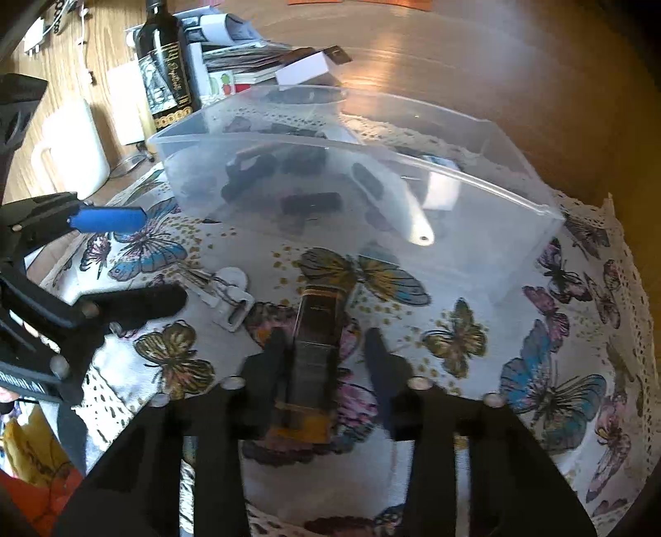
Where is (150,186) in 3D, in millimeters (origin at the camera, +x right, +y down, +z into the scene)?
(-191, -96, 220)

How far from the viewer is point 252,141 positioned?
0.111 metres

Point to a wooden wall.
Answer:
[496,74]

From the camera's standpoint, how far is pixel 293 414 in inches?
3.49

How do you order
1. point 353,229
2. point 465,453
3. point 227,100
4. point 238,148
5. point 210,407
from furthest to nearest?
point 227,100, point 353,229, point 238,148, point 465,453, point 210,407

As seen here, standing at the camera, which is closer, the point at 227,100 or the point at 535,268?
the point at 535,268

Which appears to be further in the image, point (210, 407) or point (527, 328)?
point (527, 328)

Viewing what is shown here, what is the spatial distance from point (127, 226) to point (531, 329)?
276 mm

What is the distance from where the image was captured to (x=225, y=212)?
0.552ft

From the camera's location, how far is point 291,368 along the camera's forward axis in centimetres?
9.8

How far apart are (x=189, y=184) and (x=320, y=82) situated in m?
0.234

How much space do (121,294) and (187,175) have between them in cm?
10.4

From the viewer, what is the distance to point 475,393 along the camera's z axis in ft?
0.339

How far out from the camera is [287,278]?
5.69 inches

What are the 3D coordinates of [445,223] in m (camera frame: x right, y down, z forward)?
(0.061, -0.025, 0.116)

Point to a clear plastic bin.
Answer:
(488, 248)

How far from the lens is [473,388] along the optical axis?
4.14 inches

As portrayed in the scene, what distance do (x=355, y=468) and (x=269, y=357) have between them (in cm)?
6.2

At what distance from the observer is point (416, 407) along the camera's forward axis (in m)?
0.070

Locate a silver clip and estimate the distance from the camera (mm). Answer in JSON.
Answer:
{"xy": [225, 298], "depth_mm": 136}

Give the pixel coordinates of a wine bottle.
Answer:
(167, 70)

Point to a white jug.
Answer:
(70, 153)
